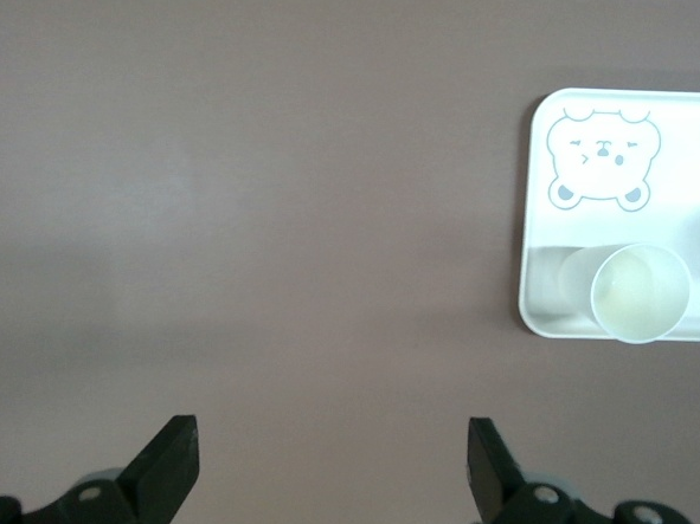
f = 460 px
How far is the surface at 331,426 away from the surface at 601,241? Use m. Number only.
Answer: 0.307
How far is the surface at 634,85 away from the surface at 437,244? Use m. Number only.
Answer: 0.223
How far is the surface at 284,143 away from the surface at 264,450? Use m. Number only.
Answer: 0.292
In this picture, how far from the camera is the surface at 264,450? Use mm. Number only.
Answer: 444
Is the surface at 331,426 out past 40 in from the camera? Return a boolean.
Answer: false
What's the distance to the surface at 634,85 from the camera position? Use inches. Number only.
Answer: 15.7
